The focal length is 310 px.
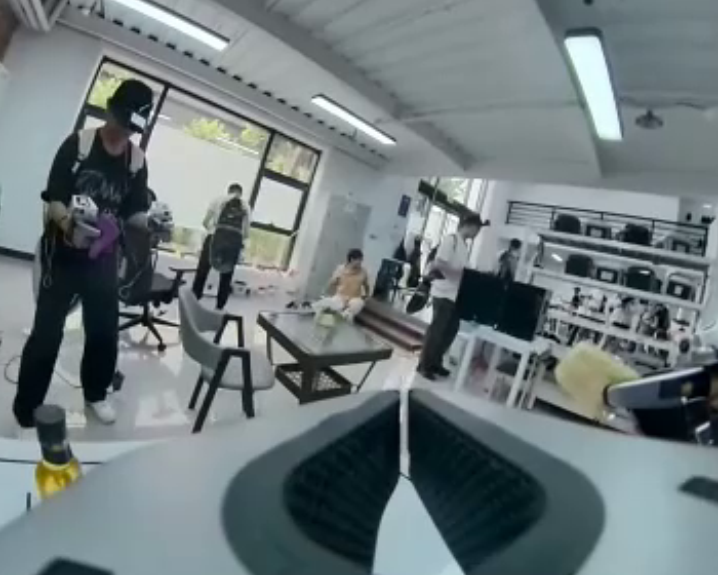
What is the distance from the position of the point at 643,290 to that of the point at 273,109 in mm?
5063

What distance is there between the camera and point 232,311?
3.584 metres

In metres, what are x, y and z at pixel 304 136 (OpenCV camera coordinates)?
(-0.889, -2.308, 4.454)

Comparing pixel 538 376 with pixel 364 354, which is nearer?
pixel 364 354

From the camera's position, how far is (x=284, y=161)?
4454mm

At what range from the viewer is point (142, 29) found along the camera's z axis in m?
2.514

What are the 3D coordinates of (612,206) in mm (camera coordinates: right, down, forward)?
(4105, -1226, 3943)

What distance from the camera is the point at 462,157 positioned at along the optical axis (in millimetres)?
3957

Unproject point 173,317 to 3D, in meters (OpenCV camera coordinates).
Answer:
(-1.804, 0.321, 2.875)

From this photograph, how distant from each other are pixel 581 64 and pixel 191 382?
3.179 m

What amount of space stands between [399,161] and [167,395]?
4.299 meters

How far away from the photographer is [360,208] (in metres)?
4.891

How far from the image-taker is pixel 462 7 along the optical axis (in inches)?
57.23

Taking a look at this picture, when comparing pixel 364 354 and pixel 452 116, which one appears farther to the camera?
pixel 452 116

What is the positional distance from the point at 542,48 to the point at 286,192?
392.9 centimetres

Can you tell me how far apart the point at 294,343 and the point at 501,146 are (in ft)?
11.381

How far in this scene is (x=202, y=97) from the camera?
3.560m

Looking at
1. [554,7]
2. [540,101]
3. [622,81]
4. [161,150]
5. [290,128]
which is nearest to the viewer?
[554,7]

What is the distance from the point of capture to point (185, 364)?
7.370 ft

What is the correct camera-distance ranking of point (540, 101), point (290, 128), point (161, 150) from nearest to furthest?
point (540, 101) < point (161, 150) < point (290, 128)

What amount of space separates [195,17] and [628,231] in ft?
16.032

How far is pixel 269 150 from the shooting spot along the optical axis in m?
4.291
